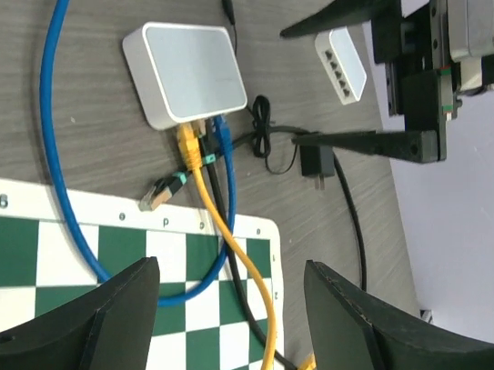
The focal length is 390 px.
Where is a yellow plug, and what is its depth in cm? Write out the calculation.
Pixel: (187, 140)
Edge pixels: (184, 124), (194, 169)
Apparent size = sqrt((194 - 184)^2 + (169 - 124)^2) = 46 px
Physical size: about 3.4 cm
Distance from the camera = focal length * physical size / apparent size = 390 * 3.4 / 46 = 28.8 cm
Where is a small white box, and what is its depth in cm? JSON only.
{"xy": [179, 55], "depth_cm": 28.7}
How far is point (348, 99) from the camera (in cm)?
55.4
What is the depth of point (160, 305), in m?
0.275
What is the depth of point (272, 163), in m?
0.411
